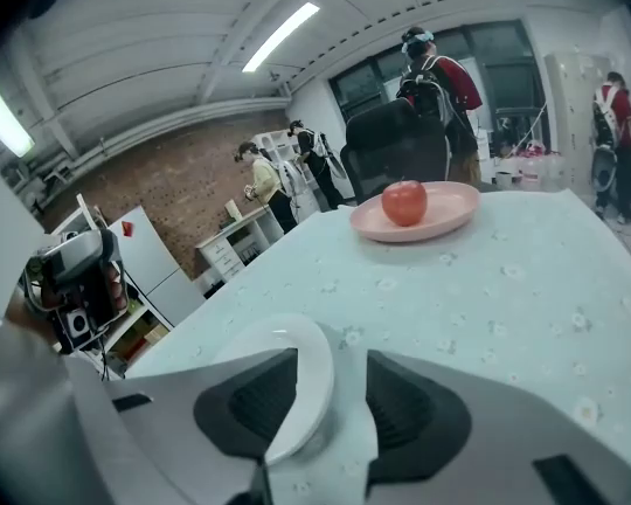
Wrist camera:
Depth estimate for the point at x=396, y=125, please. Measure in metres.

0.645 m

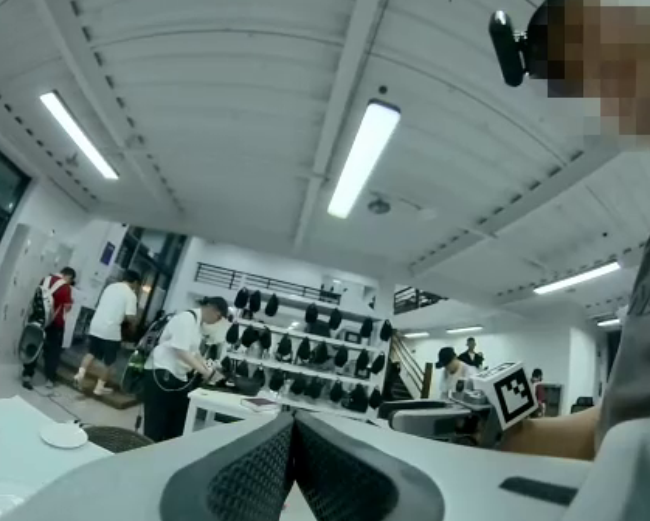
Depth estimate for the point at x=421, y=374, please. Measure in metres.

5.726 m

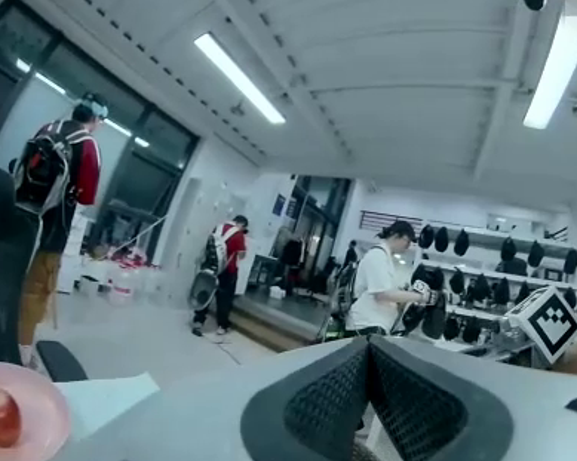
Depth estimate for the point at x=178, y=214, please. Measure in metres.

3.363 m

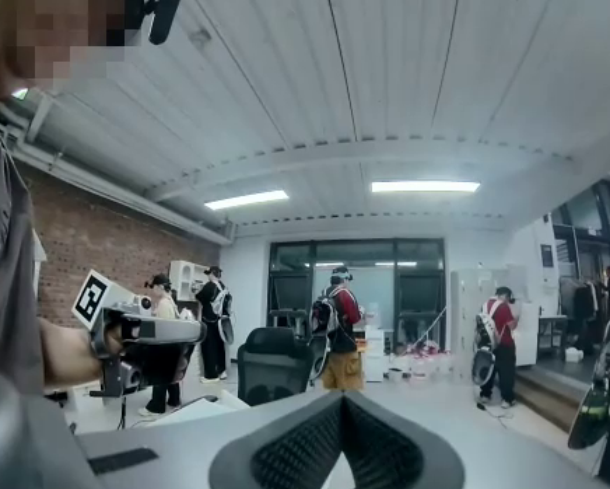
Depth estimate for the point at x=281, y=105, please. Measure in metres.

1.811 m

